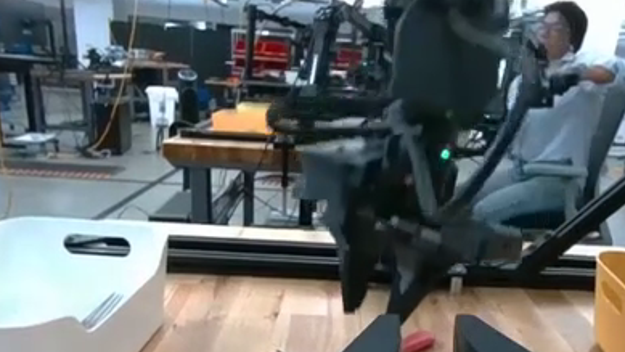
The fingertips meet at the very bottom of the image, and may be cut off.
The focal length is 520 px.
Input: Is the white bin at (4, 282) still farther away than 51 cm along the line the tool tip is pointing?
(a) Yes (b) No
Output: b
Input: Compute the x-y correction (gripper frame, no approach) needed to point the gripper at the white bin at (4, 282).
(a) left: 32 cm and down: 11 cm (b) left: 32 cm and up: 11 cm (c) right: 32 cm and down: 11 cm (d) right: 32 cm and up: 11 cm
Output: a
